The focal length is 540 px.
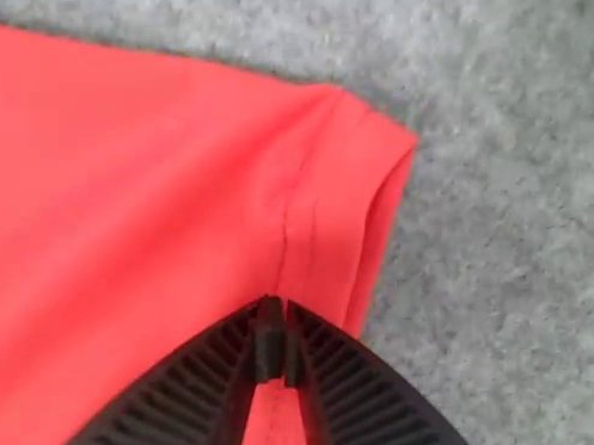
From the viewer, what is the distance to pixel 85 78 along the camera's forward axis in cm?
11.5

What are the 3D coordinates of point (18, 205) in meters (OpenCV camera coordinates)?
(-0.060, -0.004, 0.118)

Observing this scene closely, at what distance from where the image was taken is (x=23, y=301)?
0.121 metres

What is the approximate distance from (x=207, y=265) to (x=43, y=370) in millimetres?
44

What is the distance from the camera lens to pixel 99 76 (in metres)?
0.115

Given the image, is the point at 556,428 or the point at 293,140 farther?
the point at 556,428

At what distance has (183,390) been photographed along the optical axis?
0.097 m

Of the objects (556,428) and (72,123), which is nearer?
(72,123)

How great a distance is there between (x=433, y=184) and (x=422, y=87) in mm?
23

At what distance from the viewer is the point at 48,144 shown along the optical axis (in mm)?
117

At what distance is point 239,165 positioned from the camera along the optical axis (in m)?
0.122

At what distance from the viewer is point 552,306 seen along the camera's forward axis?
141mm

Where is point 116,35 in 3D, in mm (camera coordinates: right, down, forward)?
(-38, -40, 116)

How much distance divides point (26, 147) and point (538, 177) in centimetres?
11.9

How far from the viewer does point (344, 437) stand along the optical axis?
0.284 feet

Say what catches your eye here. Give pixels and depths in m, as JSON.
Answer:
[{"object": "red shirt", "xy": [104, 214], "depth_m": 0.120}]
